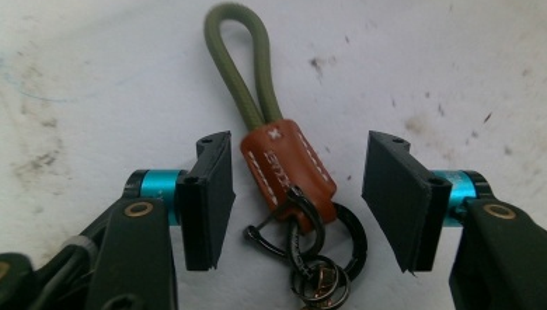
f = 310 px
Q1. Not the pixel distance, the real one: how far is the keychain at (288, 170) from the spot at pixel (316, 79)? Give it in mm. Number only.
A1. 58

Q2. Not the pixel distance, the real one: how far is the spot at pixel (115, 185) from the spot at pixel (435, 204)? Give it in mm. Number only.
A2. 105

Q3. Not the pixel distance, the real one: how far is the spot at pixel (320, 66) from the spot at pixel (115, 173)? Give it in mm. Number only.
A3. 99

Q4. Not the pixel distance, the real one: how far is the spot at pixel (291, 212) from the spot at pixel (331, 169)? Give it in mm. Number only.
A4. 32

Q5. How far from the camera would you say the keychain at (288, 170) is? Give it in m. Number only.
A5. 0.099

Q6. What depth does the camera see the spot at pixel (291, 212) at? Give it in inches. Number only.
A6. 3.8

